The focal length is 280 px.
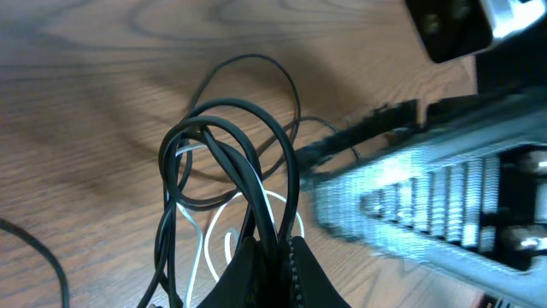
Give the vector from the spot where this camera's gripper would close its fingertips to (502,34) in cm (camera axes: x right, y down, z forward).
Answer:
(9.0, -8.0, 1.2)

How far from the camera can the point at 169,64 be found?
0.324m

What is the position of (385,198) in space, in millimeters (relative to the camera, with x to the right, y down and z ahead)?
(35, 14, 88)

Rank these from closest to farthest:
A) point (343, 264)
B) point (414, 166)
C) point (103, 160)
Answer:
point (414, 166)
point (103, 160)
point (343, 264)

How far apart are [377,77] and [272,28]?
9.22 inches

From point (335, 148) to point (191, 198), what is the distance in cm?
20.4

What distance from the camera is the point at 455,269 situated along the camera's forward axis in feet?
0.272

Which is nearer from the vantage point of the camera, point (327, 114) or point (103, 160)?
point (103, 160)

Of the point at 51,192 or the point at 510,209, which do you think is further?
the point at 51,192

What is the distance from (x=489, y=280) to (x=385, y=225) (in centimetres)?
3.3

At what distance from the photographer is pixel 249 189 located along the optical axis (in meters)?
0.096

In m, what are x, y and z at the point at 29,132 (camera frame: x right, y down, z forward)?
(-0.216, -0.019, 0.242)

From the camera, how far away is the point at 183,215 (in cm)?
29.0

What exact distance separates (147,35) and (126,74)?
5.7 cm

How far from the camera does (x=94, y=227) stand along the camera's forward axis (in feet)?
0.816

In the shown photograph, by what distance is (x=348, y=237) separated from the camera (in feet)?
0.285

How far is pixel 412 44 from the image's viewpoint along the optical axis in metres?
0.641

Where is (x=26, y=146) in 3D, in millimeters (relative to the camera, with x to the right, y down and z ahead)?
(-216, -7, 238)

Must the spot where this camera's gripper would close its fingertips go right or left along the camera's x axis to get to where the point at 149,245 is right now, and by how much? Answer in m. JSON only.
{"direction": "left", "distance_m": 0.121}

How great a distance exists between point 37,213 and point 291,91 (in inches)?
12.68

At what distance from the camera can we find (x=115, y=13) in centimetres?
30.7

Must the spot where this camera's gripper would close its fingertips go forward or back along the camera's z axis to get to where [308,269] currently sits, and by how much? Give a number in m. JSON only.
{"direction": "back", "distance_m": 0.025}

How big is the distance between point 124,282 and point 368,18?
60.9 cm

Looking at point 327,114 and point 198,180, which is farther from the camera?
point 327,114

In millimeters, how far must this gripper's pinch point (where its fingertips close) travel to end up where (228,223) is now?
228

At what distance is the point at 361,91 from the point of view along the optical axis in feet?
1.632

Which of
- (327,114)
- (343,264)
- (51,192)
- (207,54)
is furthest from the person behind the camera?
(327,114)
